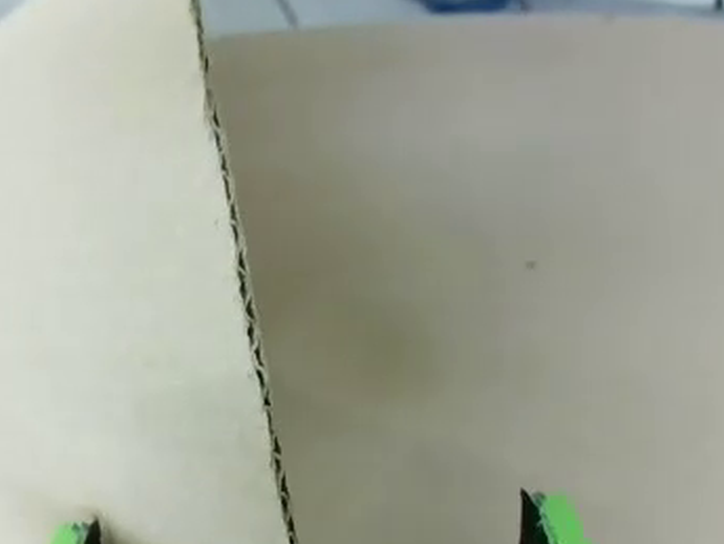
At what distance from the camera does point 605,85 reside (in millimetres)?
287

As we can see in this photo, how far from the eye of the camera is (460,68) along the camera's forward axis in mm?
284

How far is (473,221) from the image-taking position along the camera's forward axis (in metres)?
0.29

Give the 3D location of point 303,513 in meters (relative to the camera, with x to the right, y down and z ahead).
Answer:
(-0.023, 0.097, 0.298)

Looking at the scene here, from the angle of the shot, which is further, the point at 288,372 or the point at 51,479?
the point at 288,372

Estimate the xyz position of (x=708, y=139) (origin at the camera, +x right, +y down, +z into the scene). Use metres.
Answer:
(0.142, -0.056, 0.290)

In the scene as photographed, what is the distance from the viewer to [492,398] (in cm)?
29.7

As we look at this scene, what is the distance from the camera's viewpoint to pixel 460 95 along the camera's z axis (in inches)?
11.20

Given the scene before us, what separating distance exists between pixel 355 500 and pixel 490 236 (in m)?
0.12

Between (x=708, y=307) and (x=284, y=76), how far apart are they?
19.3 cm

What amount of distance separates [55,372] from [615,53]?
0.790 ft

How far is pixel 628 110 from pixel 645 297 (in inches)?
2.92

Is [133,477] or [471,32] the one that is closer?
[133,477]

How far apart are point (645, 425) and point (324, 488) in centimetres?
13.6

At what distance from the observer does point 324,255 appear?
288 millimetres

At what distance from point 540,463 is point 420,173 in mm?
125

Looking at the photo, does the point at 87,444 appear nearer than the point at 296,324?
Yes

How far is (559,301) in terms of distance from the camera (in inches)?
11.58

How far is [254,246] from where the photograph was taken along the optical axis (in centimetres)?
28.6

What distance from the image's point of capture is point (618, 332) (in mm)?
297

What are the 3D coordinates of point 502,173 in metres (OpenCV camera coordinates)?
(0.054, -0.038, 0.288)
